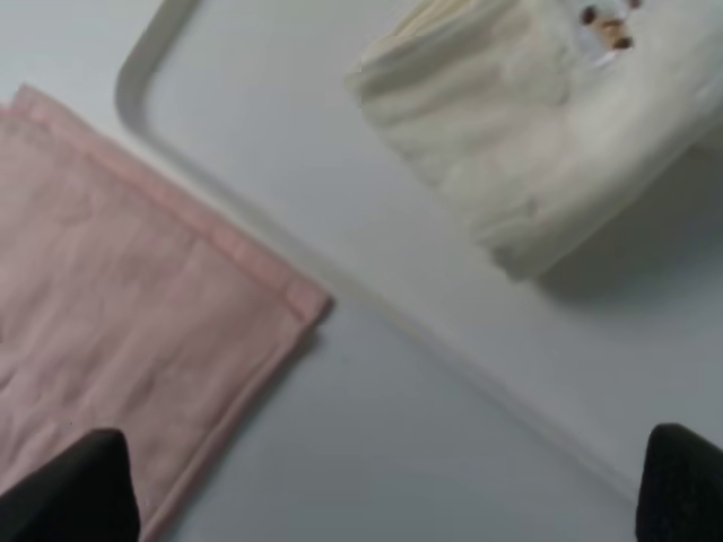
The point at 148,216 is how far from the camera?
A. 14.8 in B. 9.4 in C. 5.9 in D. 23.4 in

A

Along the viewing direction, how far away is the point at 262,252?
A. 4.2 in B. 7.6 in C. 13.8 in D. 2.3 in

C

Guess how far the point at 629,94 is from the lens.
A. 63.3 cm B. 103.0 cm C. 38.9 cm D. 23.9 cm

D

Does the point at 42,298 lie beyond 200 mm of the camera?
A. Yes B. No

A

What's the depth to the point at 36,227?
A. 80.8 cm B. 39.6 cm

B

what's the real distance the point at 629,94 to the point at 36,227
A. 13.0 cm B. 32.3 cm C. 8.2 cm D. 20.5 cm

B

